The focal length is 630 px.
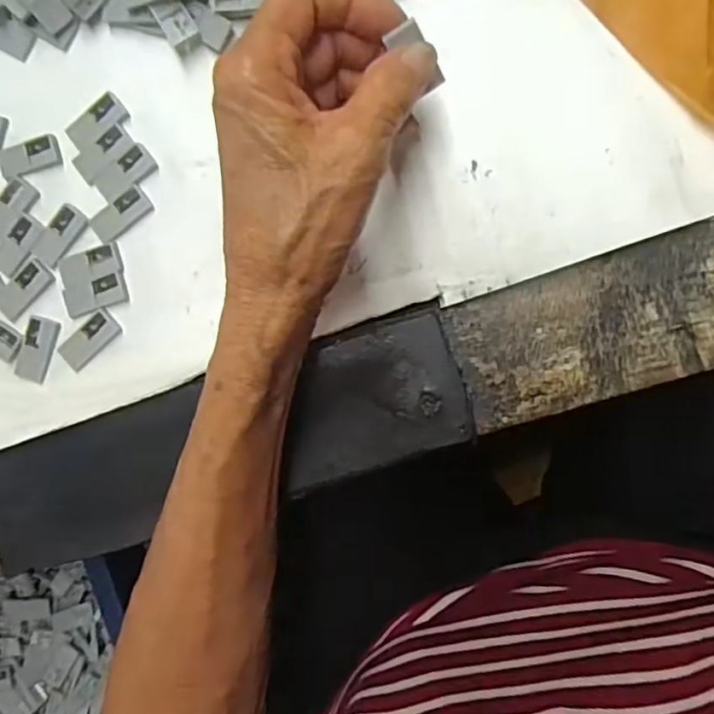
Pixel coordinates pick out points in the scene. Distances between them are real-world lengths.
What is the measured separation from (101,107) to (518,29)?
183 mm

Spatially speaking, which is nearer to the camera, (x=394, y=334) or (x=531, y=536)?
(x=394, y=334)

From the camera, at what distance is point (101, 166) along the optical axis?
0.884 ft

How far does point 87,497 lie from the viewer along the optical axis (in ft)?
0.937

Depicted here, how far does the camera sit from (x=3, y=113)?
273 mm

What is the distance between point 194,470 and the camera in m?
0.220

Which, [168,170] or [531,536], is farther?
[531,536]

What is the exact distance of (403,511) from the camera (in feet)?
1.389

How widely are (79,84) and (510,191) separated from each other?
0.641 ft

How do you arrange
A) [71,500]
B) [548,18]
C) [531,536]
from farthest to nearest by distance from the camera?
[531,536]
[71,500]
[548,18]

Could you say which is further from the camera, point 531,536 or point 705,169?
point 531,536

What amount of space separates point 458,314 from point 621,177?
0.085 meters

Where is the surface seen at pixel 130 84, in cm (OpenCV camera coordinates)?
(-10.1, -12.2, 26.8)

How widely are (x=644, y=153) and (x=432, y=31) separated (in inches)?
3.98

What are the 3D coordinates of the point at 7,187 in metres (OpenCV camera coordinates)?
(-0.159, -0.078, 0.275)

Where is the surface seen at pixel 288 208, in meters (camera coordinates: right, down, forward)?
(-0.021, -0.046, 0.189)

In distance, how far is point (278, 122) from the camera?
18.7 cm

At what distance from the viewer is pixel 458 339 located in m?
0.271

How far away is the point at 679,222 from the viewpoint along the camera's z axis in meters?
0.253

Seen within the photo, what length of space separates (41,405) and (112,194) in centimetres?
9.9

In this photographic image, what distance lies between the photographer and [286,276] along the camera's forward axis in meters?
0.194

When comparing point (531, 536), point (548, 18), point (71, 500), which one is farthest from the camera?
point (531, 536)

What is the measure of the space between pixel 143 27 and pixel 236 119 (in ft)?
0.396
